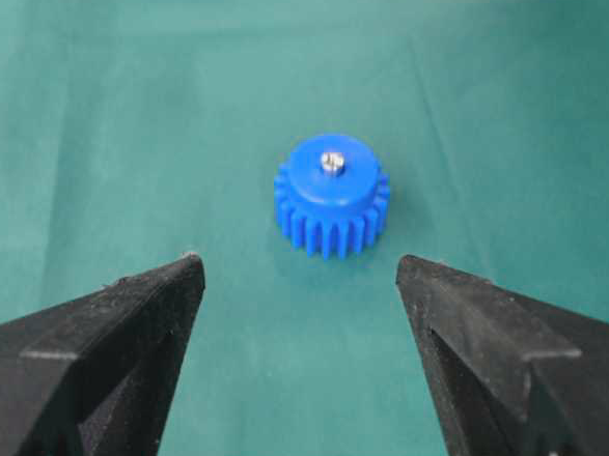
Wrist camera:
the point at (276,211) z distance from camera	398 millimetres
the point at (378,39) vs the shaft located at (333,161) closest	the shaft located at (333,161)
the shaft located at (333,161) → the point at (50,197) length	175 millimetres
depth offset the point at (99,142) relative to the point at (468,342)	323 millimetres
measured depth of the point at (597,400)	78 millimetres
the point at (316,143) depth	375 millimetres
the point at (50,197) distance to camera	406 millimetres
